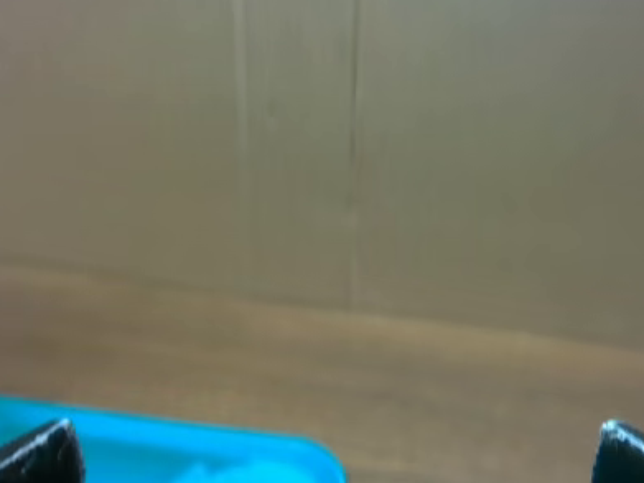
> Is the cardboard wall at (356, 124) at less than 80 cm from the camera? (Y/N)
Y
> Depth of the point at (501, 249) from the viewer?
58.7 cm
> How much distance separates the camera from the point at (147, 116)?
66.5 cm
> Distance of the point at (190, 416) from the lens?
47.7 cm
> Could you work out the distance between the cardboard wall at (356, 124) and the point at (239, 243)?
21.5 cm
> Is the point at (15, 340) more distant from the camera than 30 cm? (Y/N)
Y
